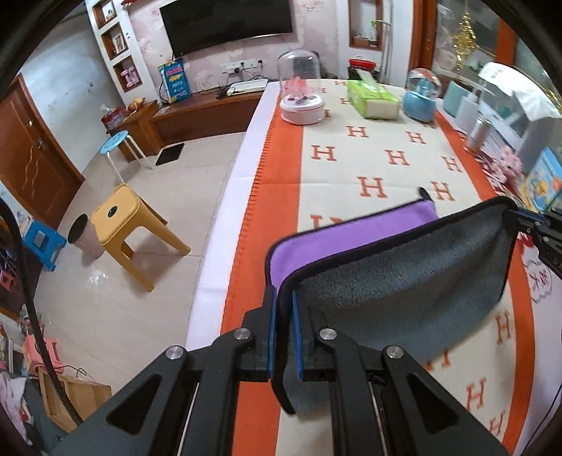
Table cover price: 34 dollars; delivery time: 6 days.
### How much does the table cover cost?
34 dollars

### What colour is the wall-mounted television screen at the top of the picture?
The television screen is black.

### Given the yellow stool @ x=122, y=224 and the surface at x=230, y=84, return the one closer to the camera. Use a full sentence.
Measured from the camera, the closer of the yellow stool @ x=122, y=224 and the surface at x=230, y=84 is the yellow stool @ x=122, y=224.

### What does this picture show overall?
A fisheye view of a home interior shows a long table with a patterned cover and a dark grey and purple cloth held by black grippers, with stools on the tiled floor beside it.

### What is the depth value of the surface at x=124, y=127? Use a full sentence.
Looking through the camera, the surface at x=124, y=127 is about 147.3 centimeters away.

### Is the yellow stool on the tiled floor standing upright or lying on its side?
The yellow stool is standing upright.

